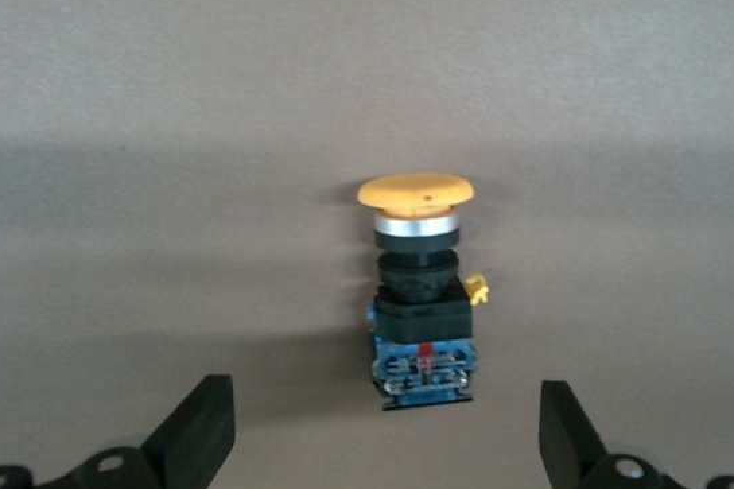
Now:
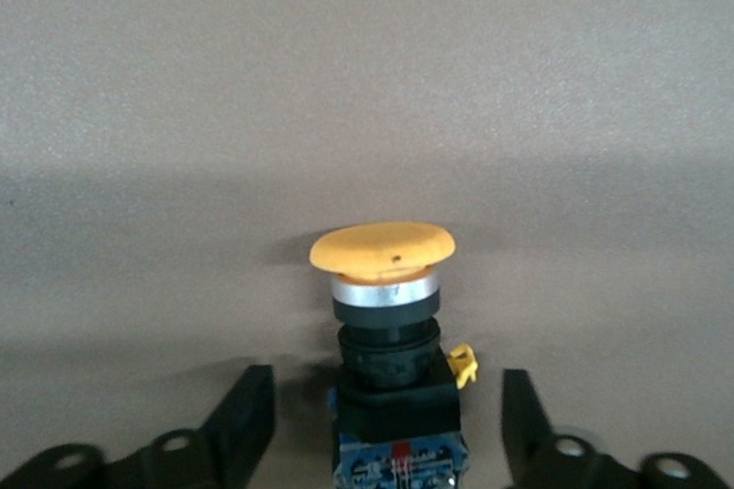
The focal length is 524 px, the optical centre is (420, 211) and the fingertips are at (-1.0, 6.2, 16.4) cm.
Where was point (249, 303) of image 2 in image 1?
[307, 234]
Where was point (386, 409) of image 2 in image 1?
[415, 318]
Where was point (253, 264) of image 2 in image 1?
[311, 203]
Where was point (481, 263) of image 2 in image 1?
[494, 210]
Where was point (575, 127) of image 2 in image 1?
[578, 99]
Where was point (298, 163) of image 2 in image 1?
[347, 124]
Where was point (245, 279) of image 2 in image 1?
[304, 214]
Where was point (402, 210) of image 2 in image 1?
[431, 164]
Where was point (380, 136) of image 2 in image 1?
[415, 103]
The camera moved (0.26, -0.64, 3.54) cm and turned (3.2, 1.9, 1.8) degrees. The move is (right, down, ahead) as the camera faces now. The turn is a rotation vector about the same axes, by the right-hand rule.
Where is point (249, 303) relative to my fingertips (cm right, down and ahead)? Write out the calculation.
Match in image 1: (307, 234)
Lens distortion: small
Corrected for the turn = (307, 234) rotated by (-3.2, -1.9, -1.8) degrees = (289, 268)
Disparity in x = 289 − 249 = 40 px
Pixels from centre = 289 − 420 = -131 px
Depth = (focal length × move right − pixels from centre × move ahead) ÷ disparity = (524 × 0.26 − (-131) × 3.54) ÷ 40 = (136.24 − (-463.74)) ÷ 40 = 599.98 ÷ 40 = 15.0 cm
Right of the camera = (x − centre x) × depth ÷ focal length = (249 − 420) × 15.0 ÷ 524 = -4.9 cm
Down from the camera = (y − centre y) × depth ÷ focal length = (303 − 211) × 15.0 ÷ 524 = 2.6 cm
From the fingertips = (right, down, depth) − fingertips = (-4.9, 2.6, 15.0) − (-1.0, 6.2, 16.4) = (-3.9, -3.6, -1.4) cm
Between the fingers? no
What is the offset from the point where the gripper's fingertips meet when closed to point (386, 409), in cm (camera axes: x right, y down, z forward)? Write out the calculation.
Match in image 1: (415, 318)
Lens distortion: small
Corrected for the turn = (415, 318) rotated by (-3.2, -1.9, -1.8) degrees = (401, 349)
Disparity in y = 349 − 409 = -60 px
Pixels from centre = 349 − 211 = 138 px
Depth = (focal length × move down − pixels from centre × move ahead) ÷ disparity = (524 × (-0.64) − 138 × 3.54) ÷ (-60) = (-335.36 − 488.52) ÷ (-60) = -823.88 ÷ (-60) = 13.7 cm
Right of the camera = (x − centre x) × depth ÷ focal length = (386 − 420) × 13.7 ÷ 524 = -0.9 cm
Down from the camera = (y − centre y) × depth ÷ focal length = (409 − 211) × 13.7 ÷ 524 = 5.2 cm
From the fingertips = (right, down, depth) − fingertips = (-0.9, 5.2, 13.7) − (-1.0, 6.2, 16.4) = (0.1, -1.0, -2.7) cm
Between the fingers? maybe
